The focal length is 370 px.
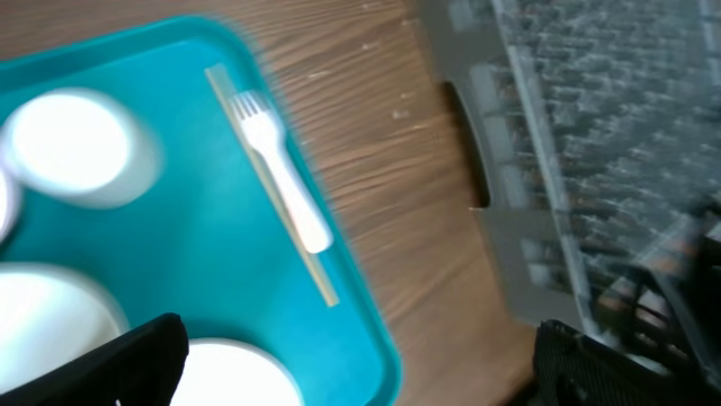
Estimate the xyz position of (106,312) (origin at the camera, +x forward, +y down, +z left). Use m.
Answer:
(0.271, 0.081, 0.191)

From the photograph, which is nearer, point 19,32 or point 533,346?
point 19,32

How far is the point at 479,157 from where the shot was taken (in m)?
0.41

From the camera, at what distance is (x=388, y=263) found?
1.277 ft

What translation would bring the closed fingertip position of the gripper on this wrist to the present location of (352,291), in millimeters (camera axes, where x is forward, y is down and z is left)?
(272, 54, 9)

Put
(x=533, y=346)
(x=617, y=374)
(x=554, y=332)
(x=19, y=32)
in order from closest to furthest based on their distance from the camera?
(x=617, y=374) < (x=554, y=332) < (x=19, y=32) < (x=533, y=346)

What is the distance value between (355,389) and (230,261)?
0.18 m

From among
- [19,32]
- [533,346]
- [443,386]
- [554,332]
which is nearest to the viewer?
[554,332]

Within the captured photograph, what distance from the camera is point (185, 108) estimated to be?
0.30 m

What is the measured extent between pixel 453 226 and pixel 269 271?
21.4cm

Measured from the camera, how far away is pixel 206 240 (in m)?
0.31

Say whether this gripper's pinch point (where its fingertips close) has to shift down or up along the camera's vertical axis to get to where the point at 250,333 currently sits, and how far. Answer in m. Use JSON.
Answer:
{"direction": "down", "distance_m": 0.082}

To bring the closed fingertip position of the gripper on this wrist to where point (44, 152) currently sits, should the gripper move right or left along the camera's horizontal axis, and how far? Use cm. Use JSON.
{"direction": "left", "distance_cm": 17.2}

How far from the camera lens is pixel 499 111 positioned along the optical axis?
1.180ft

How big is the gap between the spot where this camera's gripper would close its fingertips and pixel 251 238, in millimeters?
250

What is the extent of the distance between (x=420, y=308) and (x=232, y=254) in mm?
212

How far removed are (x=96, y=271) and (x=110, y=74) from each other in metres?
0.15

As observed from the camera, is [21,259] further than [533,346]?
No

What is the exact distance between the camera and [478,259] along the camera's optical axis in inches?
17.41

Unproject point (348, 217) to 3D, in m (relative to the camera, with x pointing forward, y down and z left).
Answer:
(0.369, 0.013, 0.014)

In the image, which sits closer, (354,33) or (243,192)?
(243,192)

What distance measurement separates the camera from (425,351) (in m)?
0.41

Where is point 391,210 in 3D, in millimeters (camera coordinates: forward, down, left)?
(390, 7, -31)

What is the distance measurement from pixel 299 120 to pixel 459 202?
8.15 inches

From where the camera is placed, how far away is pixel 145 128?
28.9 cm

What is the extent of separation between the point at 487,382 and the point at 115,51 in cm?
51.3

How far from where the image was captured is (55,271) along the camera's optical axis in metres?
0.27
